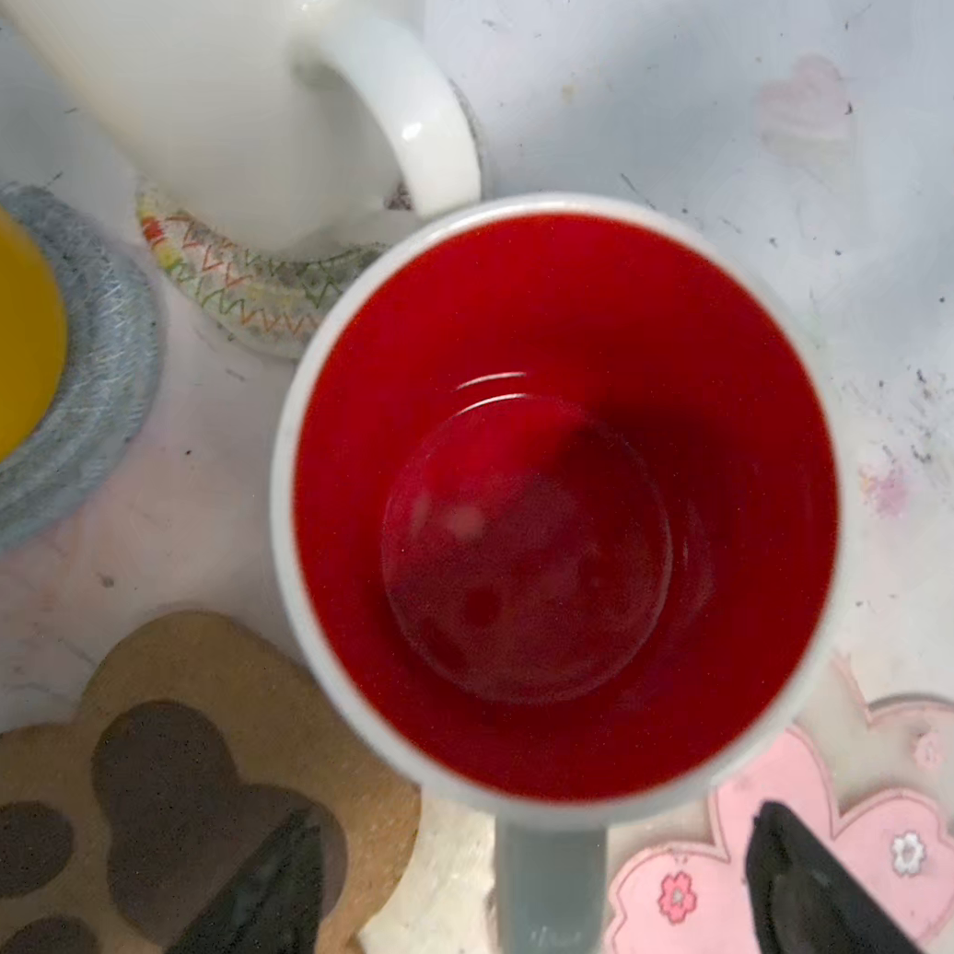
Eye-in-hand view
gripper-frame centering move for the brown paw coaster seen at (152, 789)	Left 9.2 cm, down 4.5 cm.
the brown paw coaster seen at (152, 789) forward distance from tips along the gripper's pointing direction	4.4 cm.
